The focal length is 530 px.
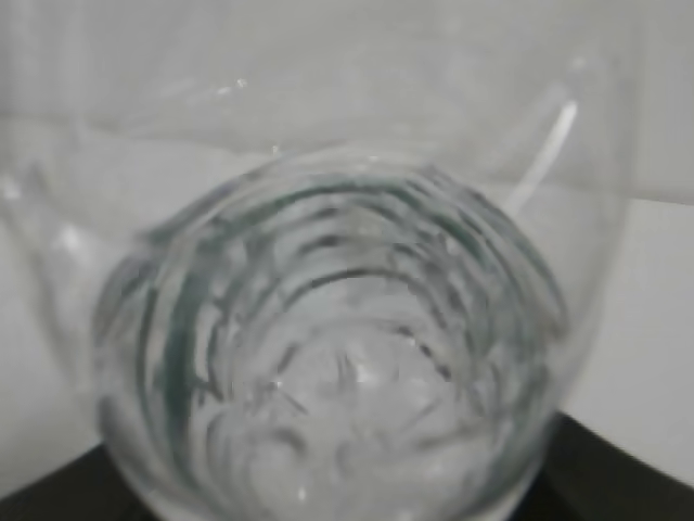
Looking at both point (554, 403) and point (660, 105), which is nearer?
point (554, 403)

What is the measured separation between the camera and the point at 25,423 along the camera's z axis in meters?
0.28

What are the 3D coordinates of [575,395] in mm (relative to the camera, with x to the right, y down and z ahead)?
(134, 92, 319)

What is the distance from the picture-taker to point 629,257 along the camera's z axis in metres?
0.43

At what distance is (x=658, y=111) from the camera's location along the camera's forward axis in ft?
1.46

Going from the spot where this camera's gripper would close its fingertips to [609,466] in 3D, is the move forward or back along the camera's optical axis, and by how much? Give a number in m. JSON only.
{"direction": "back", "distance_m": 0.052}

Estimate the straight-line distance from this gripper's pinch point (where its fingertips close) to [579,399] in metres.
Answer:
0.25

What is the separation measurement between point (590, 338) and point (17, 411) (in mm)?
344

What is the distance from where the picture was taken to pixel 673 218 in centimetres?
47.8

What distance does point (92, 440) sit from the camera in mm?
280

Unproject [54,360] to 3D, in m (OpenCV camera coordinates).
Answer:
(-0.174, 0.071, 0.317)

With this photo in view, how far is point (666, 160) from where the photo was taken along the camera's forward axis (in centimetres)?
47.3

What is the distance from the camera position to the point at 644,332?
364 mm

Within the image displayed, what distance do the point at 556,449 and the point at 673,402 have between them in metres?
0.30

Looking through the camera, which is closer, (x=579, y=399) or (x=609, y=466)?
(x=609, y=466)

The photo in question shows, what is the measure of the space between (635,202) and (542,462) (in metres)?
0.49

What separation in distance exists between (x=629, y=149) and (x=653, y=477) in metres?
0.47

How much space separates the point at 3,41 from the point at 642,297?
572mm

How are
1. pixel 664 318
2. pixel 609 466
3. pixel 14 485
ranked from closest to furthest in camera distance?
pixel 609 466 → pixel 14 485 → pixel 664 318

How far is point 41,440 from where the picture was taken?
0.911 feet

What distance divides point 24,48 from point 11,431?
1.157 ft

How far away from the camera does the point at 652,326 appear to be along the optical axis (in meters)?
0.37

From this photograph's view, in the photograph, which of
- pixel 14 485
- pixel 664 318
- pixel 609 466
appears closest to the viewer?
pixel 609 466

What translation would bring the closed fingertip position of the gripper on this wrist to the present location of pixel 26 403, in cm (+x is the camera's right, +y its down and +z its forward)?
(-17.6, 6.3, 17.3)

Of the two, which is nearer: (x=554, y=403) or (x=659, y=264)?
(x=554, y=403)

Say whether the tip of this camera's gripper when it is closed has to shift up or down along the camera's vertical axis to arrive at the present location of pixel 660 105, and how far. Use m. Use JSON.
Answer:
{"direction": "up", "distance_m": 0.137}

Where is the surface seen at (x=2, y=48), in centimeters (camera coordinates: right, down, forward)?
(-31.0, -17.2, 47.9)
